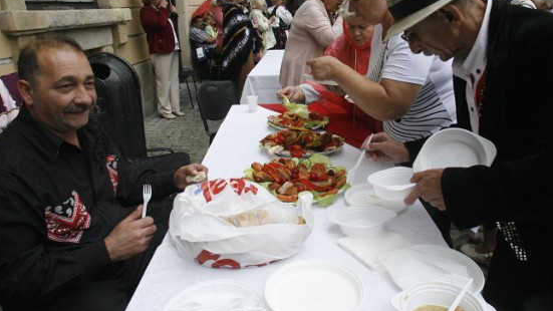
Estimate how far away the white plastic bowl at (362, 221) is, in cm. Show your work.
Opposite edges: (328, 216), (395, 216)
True span: about 26.2 cm
Span in the image = 395 - 328 = 67 px
Focal length: about 400 px
Distance from the camera = focal length * true span / span in the image = 400 * 26.2 / 67 = 156.4 cm
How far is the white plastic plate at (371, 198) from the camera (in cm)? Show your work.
Opposite edges: (344, 196), (407, 207)
True span: about 28.5 cm
Span in the image = sqrt((407 - 344)^2 + (207 - 196)^2) = 64 px
Distance from the camera = focal length * true span / span in the image = 400 * 28.5 / 64 = 178.1 cm
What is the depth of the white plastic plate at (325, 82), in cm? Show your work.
Opposite edges: (302, 77), (337, 82)
True span: about 20.0 cm
Span in the image = sqrt((337 - 302)^2 + (82 - 77)^2) = 35 px
Distance from the camera = focal length * true span / span in the image = 400 * 20.0 / 35 = 228.6 cm
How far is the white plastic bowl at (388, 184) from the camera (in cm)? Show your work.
Opposite edges: (369, 183), (413, 184)
True span: about 20.0 cm
Span in the image = sqrt((413 - 369)^2 + (184 - 183)^2) = 44 px
Distance from the camera = focal length * true span / span in the image = 400 * 20.0 / 44 = 181.8 cm
